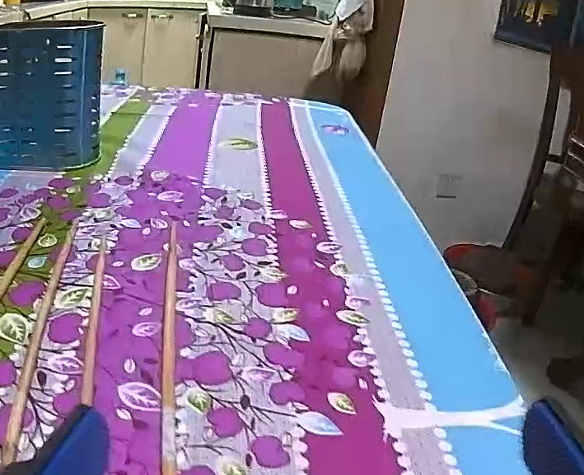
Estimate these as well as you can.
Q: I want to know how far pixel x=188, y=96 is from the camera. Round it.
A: Maybe 0.8 m.
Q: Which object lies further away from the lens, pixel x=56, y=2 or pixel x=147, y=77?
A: That would be pixel x=147, y=77.
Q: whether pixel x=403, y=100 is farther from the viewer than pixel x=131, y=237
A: yes
